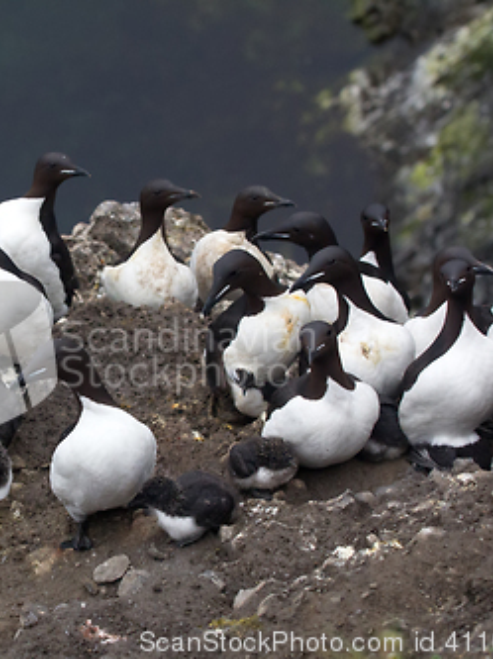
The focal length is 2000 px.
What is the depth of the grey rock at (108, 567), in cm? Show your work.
Opposite edges: (93, 580), (129, 560)
Real size ≈ 26.3 cm
Size in pixels = sqrt((129 - 93)^2 + (580 - 560)^2) = 41 px
Distance = focal length * real size / size in pixels = 2000 * 26.3 / 41 = 1282.9 cm
